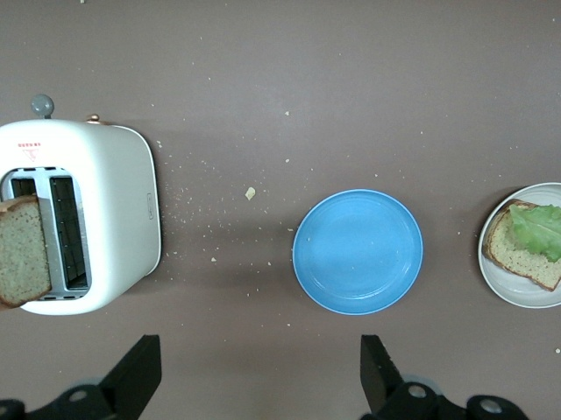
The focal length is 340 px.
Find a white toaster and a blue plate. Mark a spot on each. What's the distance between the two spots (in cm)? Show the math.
White toaster: pixel (90, 174), depth ≈ 36.2 cm
Blue plate: pixel (357, 251), depth ≈ 53.4 cm
Difference across the image ≈ 33.8 cm
Depth difference = 53.4 - 36.2 = 17.2 cm
Total distance = √(difference across the image² + depth difference²) = √(33.8² + 17.2²) = 37.9 cm
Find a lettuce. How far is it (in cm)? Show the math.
Pixel: (538, 223)
Opposite edges: (535, 207), (535, 253)
Size in pixels = 253 - 207 = 46 px
True size ≈ 7.0 cm
Distance = focal length × true size / size in pixels = 340 × 7.0 / 46 = 51.7 cm
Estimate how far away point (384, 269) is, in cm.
53.8
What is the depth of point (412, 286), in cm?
55.0
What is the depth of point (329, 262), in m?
0.536
